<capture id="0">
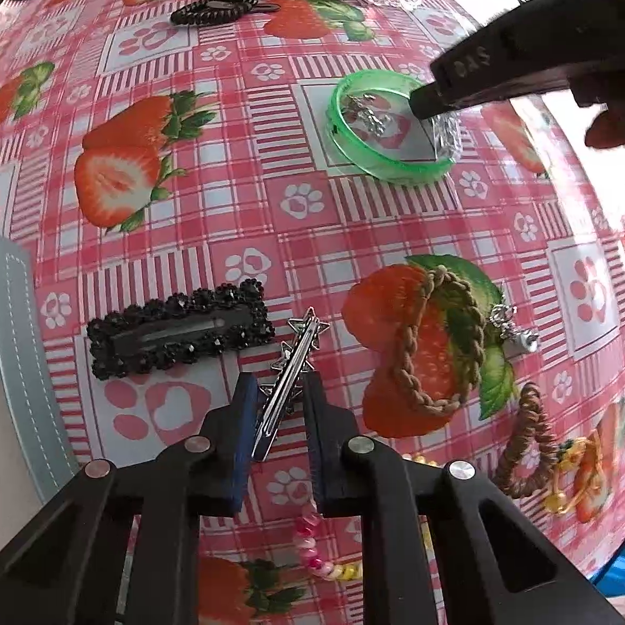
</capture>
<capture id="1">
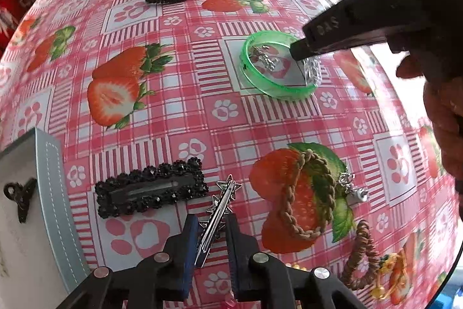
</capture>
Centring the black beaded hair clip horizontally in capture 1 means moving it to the right.
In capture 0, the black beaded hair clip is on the left.
